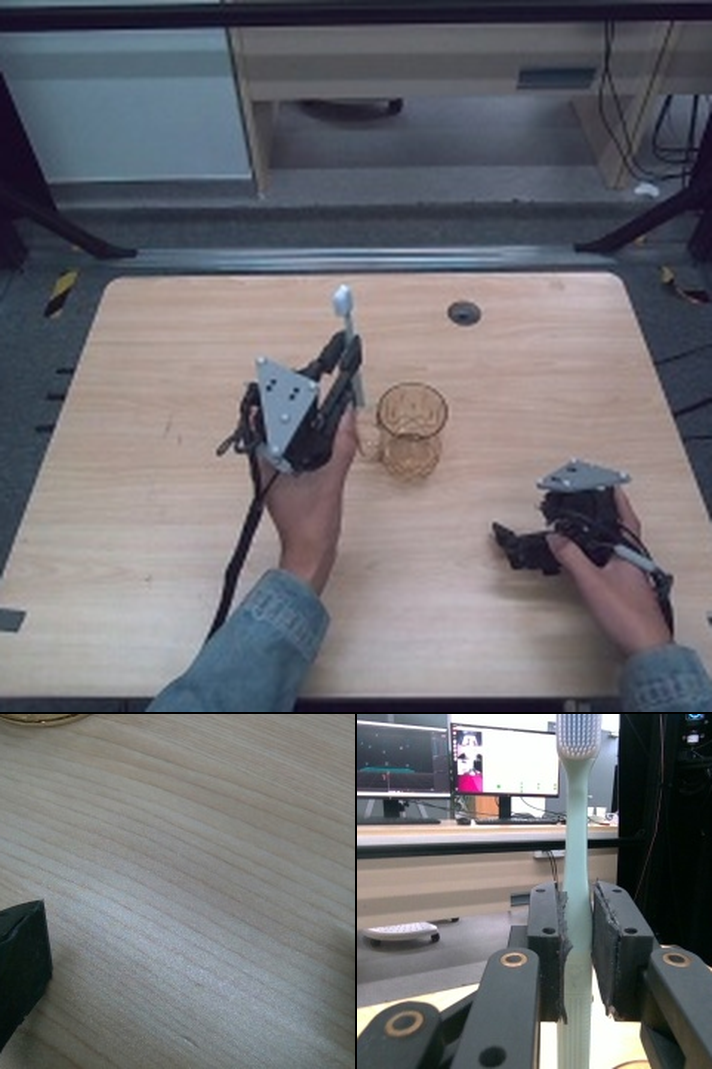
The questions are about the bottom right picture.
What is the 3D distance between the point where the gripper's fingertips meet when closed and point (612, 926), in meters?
0.032

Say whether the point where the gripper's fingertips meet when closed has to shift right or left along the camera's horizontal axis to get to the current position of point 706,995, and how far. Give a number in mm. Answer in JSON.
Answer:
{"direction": "right", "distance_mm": 20}

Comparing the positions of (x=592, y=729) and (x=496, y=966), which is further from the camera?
(x=592, y=729)

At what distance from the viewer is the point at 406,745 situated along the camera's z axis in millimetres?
1644

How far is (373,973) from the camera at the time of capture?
1.655 m

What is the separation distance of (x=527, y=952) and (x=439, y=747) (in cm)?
186.5

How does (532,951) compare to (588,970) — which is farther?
(588,970)

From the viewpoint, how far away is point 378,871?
1358mm

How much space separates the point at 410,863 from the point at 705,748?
131.1cm

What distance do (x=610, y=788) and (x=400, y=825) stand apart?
177.1cm

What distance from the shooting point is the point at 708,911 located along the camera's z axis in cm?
138.2

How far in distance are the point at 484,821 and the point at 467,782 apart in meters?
0.241

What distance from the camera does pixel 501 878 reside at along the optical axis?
156.0 centimetres

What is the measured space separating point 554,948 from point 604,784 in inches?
109.05

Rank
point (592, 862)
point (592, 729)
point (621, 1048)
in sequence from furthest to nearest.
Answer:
point (592, 862) > point (621, 1048) > point (592, 729)

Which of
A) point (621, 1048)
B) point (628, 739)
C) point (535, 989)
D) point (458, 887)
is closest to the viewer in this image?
point (535, 989)

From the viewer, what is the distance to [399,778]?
166.8 centimetres

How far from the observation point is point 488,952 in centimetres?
188.9

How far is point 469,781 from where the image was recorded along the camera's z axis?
1742mm

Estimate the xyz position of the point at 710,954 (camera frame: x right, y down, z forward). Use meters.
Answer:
(0.774, 0.278, 1.389)

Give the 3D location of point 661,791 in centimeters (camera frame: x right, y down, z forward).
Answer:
(52.9, -41.8, 132.4)

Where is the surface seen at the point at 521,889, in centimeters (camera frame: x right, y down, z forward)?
(-6.2, -1.1, 161.2)

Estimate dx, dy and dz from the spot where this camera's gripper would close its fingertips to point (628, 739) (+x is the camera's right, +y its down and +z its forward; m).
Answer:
(0.378, -0.638, 1.204)

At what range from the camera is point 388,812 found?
5.822 feet

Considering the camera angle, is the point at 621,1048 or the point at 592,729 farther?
the point at 621,1048

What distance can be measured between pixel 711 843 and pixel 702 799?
0.195m

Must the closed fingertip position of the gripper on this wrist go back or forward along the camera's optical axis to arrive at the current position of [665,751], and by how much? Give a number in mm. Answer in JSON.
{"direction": "forward", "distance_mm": 1163}
